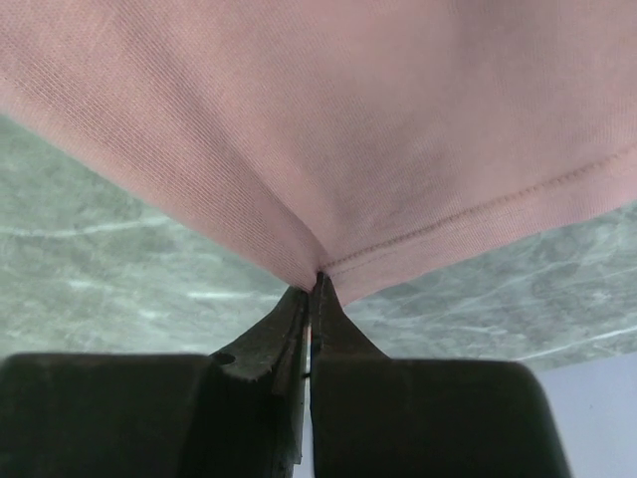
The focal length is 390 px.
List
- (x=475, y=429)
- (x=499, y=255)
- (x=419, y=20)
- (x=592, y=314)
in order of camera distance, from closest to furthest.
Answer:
1. (x=475, y=429)
2. (x=419, y=20)
3. (x=499, y=255)
4. (x=592, y=314)

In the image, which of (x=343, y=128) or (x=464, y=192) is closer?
(x=343, y=128)

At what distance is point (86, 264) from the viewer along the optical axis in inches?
5.48

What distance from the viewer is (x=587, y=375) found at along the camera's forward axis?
248 mm

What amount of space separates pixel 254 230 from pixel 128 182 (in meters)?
0.04

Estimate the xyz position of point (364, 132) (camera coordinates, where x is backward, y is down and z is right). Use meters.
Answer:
(-0.101, -0.027, 0.010)

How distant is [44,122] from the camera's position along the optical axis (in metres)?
0.09

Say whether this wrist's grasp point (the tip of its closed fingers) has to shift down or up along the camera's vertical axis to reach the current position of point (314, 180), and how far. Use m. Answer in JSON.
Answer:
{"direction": "up", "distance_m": 0.035}

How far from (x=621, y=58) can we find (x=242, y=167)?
0.306ft

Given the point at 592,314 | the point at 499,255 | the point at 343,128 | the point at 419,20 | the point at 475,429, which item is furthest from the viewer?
the point at 592,314

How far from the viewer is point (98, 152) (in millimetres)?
95

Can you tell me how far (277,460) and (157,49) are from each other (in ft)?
0.28

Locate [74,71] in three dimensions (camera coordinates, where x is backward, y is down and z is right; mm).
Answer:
(-82, -35, -53)

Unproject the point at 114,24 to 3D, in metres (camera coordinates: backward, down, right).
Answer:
(-0.077, -0.042, -0.042)

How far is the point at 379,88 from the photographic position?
91 millimetres

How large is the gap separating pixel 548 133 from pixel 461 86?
31 millimetres

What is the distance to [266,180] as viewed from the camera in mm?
109

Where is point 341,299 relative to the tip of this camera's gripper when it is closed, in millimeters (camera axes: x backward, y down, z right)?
(-9, 7, 12)

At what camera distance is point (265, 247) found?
4.85 inches

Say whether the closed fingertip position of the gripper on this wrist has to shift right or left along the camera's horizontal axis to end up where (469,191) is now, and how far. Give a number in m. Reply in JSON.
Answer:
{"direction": "right", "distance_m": 0.049}

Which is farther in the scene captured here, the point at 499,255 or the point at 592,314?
the point at 592,314

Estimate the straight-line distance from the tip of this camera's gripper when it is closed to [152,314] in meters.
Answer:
0.07

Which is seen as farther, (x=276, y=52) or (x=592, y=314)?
(x=592, y=314)

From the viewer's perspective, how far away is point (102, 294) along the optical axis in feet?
0.51

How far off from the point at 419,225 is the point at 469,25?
0.209ft

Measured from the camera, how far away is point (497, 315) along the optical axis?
183 millimetres

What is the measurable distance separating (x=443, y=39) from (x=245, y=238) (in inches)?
2.95
